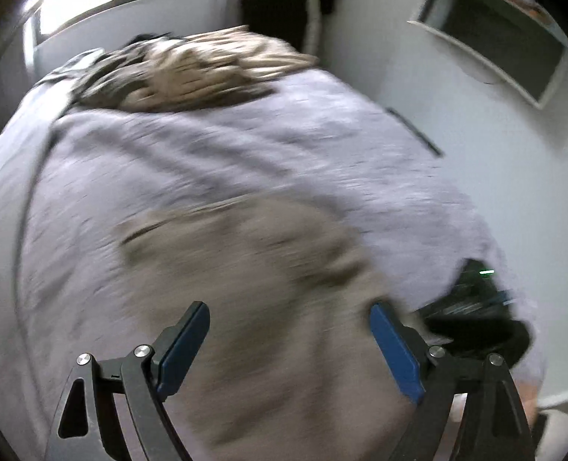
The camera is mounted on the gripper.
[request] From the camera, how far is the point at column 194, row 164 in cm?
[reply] 28.0 cm
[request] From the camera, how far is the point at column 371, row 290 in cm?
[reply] 22.7 cm
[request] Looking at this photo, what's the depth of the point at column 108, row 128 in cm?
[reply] 28.2 cm
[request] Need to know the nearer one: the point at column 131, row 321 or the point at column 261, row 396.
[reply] the point at column 261, row 396
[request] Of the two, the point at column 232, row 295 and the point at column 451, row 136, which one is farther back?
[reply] the point at column 451, row 136
